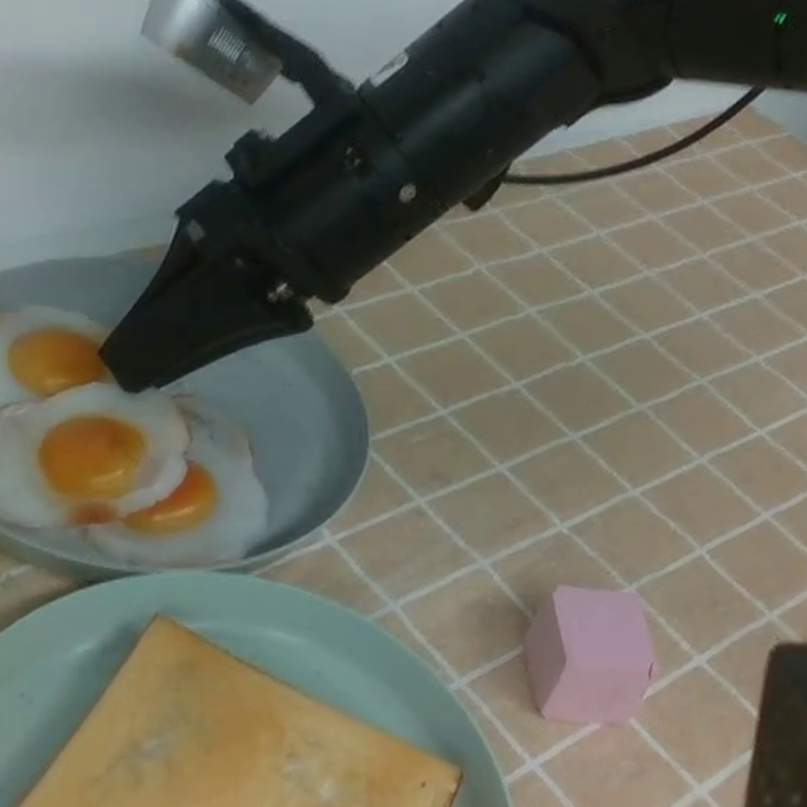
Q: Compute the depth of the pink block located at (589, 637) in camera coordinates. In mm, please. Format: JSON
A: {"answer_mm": 485}
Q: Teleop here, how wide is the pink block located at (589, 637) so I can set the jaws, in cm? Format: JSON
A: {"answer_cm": 4.6}
